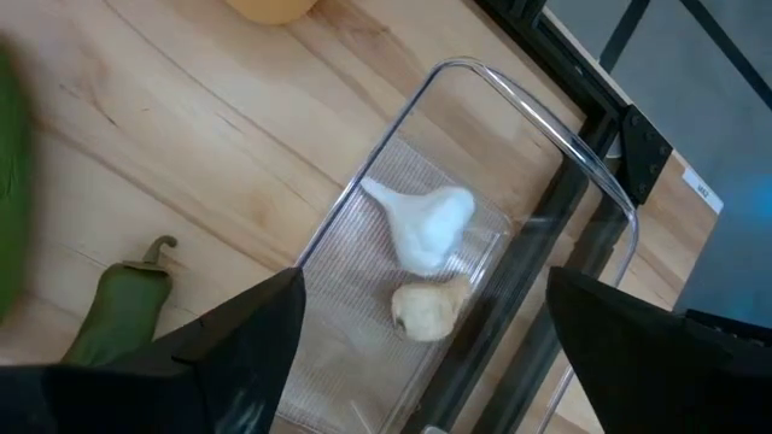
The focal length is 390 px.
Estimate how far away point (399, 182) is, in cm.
27.9
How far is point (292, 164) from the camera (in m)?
0.254
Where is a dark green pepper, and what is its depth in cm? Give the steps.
Position in the image: (122, 315)
Opposite edges: (97, 290), (158, 318)
Size in the image = √((158 - 97)² + (318 - 290)²) = 67 px
Actual size ≈ 3.4 cm
Distance = focal length × actual size / size in the image = 390 × 3.4 / 67 = 19.8 cm
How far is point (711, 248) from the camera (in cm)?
169.7
